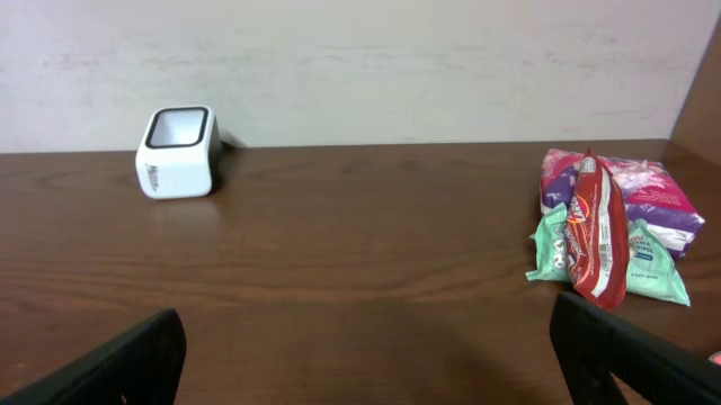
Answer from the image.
Operator: Where along the depth axis is pixel 219,350, counting from the camera in mm? A rough figure will do. Just the number.
Robot: 278
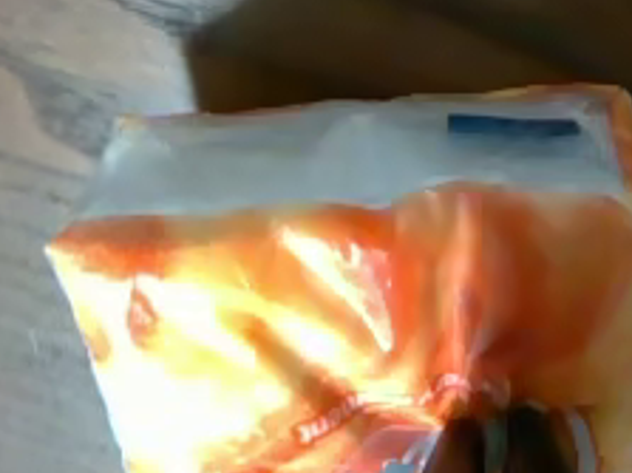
Operator: Where along the depth axis is pixel 29,392, counting from the camera in mm? A rough figure will do. Just the number.
Robot: 139
